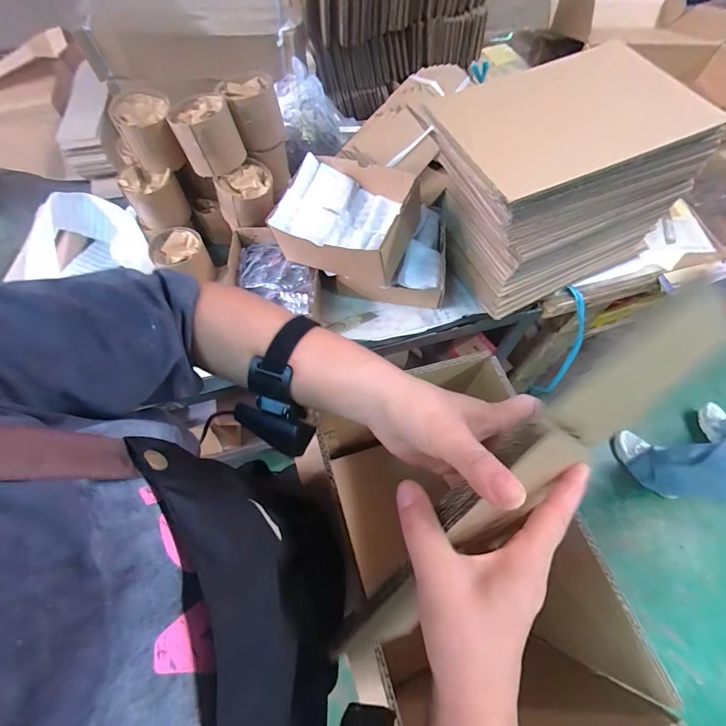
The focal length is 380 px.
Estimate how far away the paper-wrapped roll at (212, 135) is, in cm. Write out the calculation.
Edge pixels: (190, 98), (228, 173)
Actual span ≈ 13.8 cm
Span in pixels = √((228 − 190)² + (173 − 98)²) = 84 px
Distance = focal length × actual span ÷ span in pixels = 380 × 13.8 ÷ 84 = 62.4 cm
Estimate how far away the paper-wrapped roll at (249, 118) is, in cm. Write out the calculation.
Edge pixels: (246, 78), (265, 151)
Actual span ≈ 13.0 cm
Span in pixels = √((265 − 246)² + (151 − 78)²) = 75 px
Distance = focal length × actual span ÷ span in pixels = 380 × 13.0 ÷ 75 = 65.9 cm
